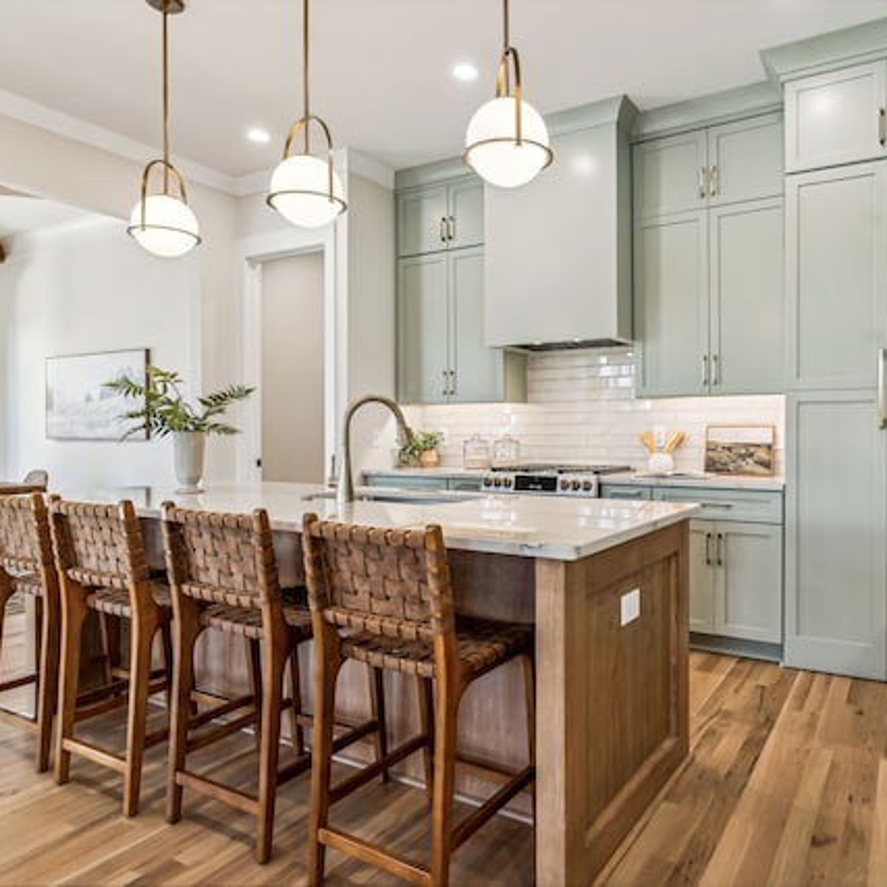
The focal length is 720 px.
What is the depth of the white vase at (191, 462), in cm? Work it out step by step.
Edges: (189, 431), (189, 493)
Actual size ≈ 26.8 cm
Size in pixels = 493 - 431 = 62 px
Distance = focal length * actual size / size in pixels = 720 * 26.8 / 62 = 311.2 cm
